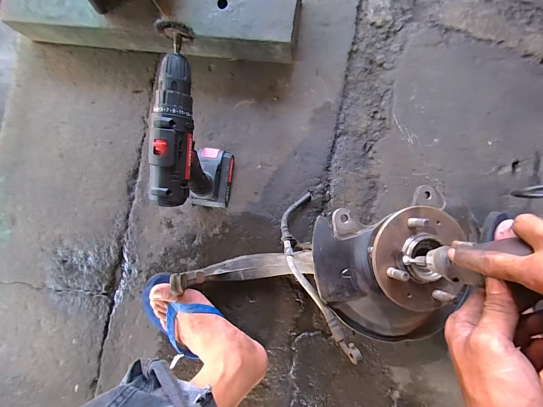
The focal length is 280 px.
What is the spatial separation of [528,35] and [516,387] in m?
0.567

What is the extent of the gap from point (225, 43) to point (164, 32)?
0.188m

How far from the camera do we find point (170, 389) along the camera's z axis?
31.9 centimetres

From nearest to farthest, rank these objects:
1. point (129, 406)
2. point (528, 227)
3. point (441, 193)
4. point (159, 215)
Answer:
point (528, 227)
point (129, 406)
point (441, 193)
point (159, 215)

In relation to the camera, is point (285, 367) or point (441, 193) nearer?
point (441, 193)

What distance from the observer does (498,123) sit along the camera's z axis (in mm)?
473

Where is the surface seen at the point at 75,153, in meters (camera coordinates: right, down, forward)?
(-0.410, -0.104, 0.576)

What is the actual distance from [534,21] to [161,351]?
892mm

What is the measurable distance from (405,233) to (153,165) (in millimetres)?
329

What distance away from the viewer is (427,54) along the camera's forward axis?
489 millimetres

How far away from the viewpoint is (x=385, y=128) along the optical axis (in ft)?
1.634

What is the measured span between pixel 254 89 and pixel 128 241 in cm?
38.9

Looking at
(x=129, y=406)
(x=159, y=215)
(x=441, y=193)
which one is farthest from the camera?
(x=159, y=215)

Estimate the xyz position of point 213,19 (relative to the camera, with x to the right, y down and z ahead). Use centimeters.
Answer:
(-10.0, -31.7, 47.7)

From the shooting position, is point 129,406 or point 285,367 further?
point 285,367

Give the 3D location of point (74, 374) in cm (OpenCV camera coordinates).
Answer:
(-39.2, 34.1, 55.0)

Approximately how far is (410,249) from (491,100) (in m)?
0.333

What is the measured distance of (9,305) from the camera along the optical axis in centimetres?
57.1

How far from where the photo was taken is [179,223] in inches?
21.26

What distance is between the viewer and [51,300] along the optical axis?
56.5cm

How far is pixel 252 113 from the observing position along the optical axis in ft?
1.739

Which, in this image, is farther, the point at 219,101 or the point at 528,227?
the point at 219,101

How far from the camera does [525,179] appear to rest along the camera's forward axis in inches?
18.31
